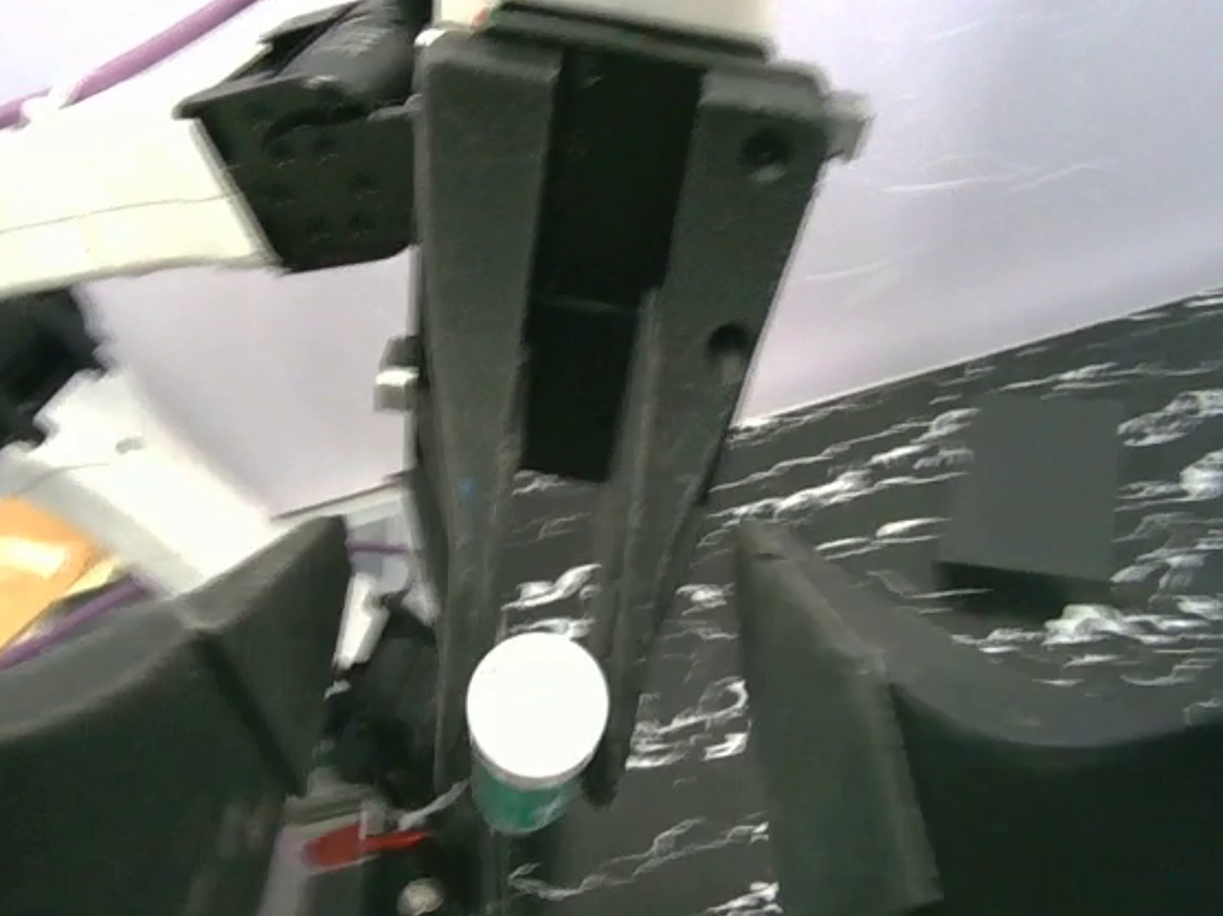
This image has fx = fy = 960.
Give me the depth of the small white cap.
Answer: 136 mm
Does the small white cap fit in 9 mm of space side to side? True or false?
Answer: false
